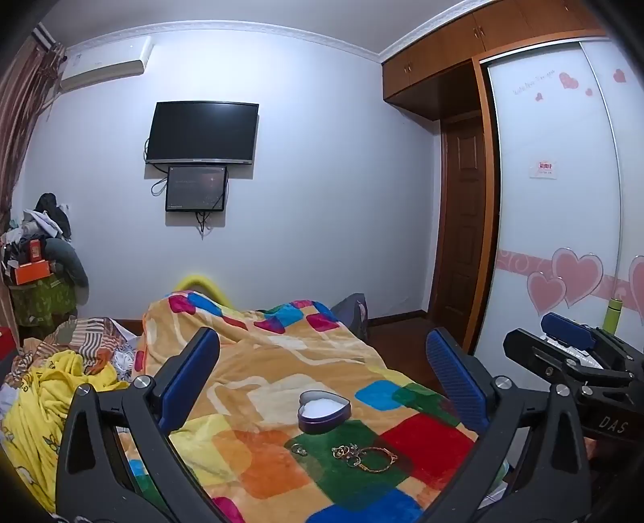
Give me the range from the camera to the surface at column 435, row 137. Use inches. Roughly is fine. 83in.
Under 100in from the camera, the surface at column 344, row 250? Yes.
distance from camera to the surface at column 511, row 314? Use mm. 977mm.
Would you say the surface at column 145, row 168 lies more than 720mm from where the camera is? Yes.
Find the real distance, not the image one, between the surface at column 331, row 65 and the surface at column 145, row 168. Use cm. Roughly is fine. 164cm.
